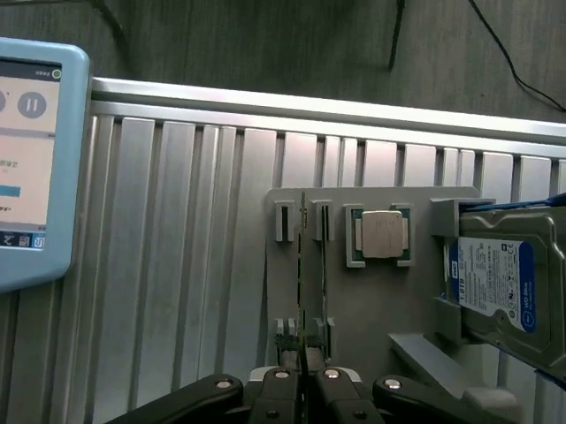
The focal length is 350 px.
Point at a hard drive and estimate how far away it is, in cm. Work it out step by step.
Pixel: (506, 265)
Opposite edges: (506, 209), (506, 351)
Apparent size = 351 - 209 = 142 px
Actual size ≈ 10.0 cm
Distance = focal length × actual size / apparent size = 350 × 10.0 / 142 = 24.6 cm
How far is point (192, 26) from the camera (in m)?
1.198
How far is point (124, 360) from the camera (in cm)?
32.8
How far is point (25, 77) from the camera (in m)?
0.305
